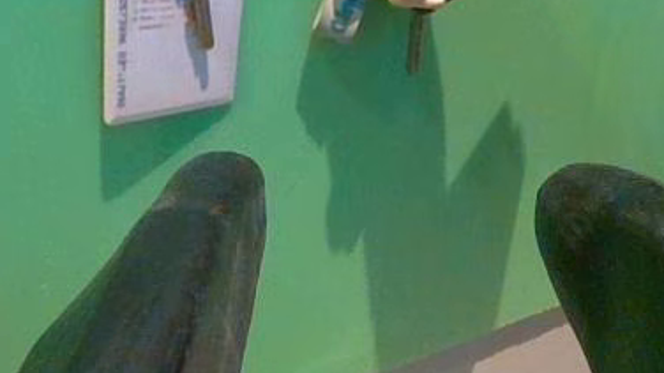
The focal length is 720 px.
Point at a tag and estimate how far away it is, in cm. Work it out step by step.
Location: (159, 75)
Endpoints: (104, 0), (242, 2)
Span in the image = sqrt((242 - 104)^2 + (2 - 0)^2) = 138 px
Actual span ≈ 4.7 cm
Distance from the camera = focal length * actual span / span in the image = 720 * 4.7 / 138 = 24.5 cm
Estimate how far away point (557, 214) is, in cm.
10.0
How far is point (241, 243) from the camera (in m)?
0.088
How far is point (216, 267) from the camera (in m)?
0.074
